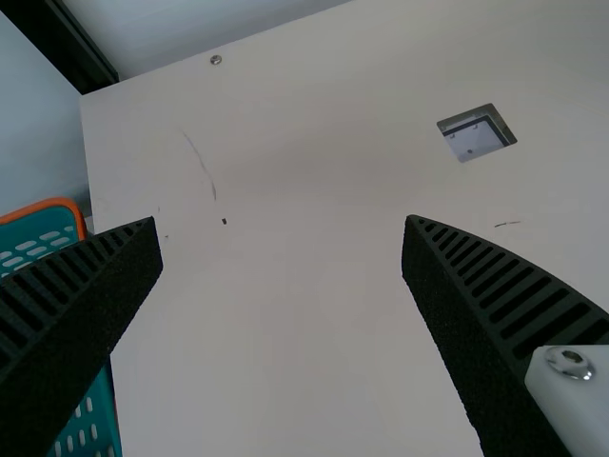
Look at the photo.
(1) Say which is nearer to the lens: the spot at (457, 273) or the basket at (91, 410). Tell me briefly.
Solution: Closer: the spot at (457, 273)
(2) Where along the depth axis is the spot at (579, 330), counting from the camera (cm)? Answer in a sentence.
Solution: The camera is 7.0 centimetres from the spot at (579, 330).
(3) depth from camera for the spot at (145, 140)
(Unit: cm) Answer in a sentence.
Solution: That's 40.0 centimetres.
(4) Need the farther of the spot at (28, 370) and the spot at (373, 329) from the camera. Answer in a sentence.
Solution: The spot at (373, 329) is further away.
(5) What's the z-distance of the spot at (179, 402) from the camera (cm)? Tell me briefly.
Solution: Roughly 30.0 centimetres from the viewpoint.
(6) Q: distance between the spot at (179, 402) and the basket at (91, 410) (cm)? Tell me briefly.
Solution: Just about 9.1 centimetres.
